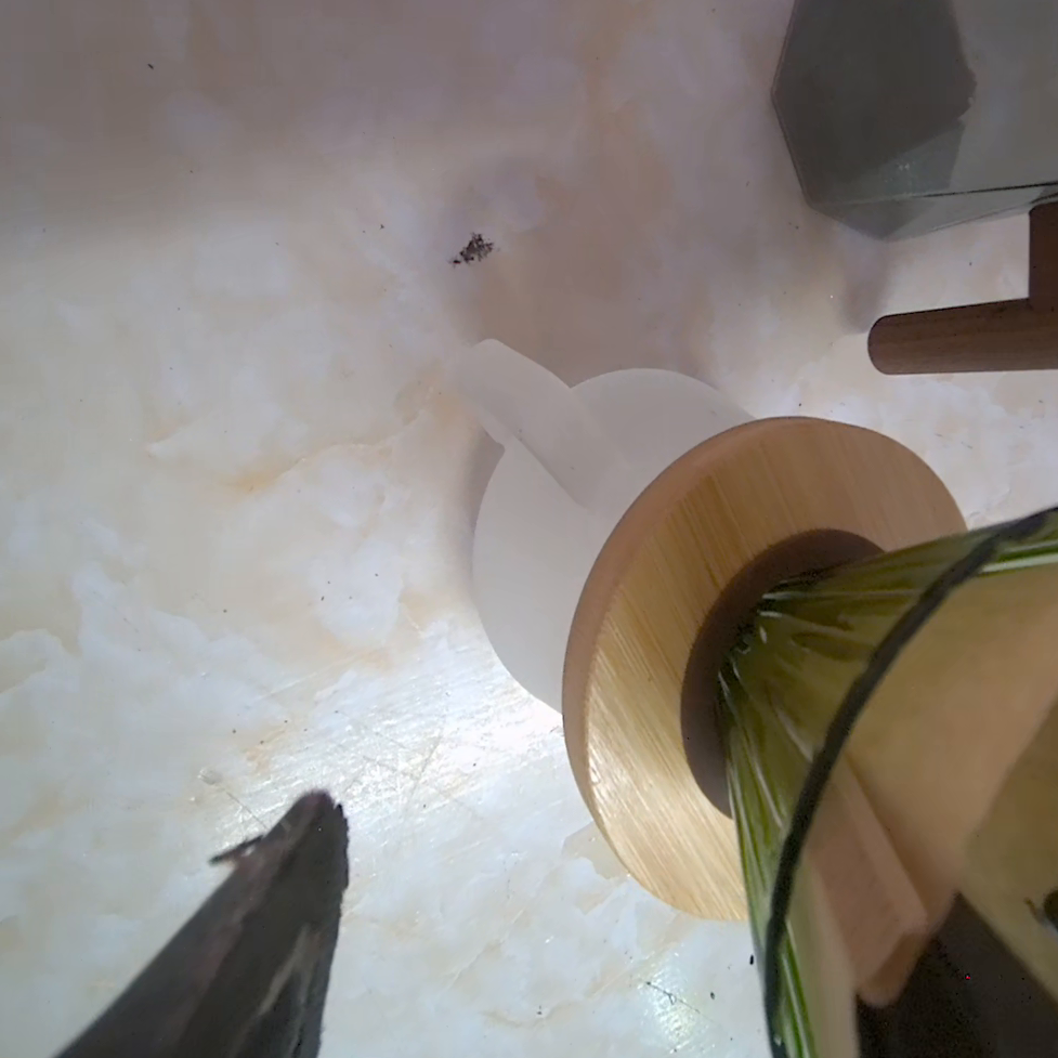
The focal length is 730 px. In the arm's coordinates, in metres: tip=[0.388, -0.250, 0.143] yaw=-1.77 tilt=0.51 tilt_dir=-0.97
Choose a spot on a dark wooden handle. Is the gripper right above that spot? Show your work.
Dark wooden handle: pixel (1011, 337)
Spot straight below the gripper: (407, 565)
Error right in the picture ~ 0.158 m
Error up in the picture ~ 0.062 m
Picture right, in the arm's axes = (cos(yaw), sin(yaw)) = (cos(-1.77), sin(-1.77)) = (-0.198, -0.980)
Picture up, in the arm's axes = (-sin(yaw), cos(yaw)) = (0.980, -0.198)
Move = error right * picture right + error up * picture up = 0.158 * (-0.198, -0.980) + 0.062 * (0.980, -0.198) = (0.029, -0.167) m
Target = tip + move = (0.388, -0.250) + (0.029, -0.167) = (0.417, -0.417) m
Length of the move = sqrt(0.029**2 + (-0.167)**2) = 0.169 m
Lined up (within 0.02 m)? 0.169 >= 0.02, so no
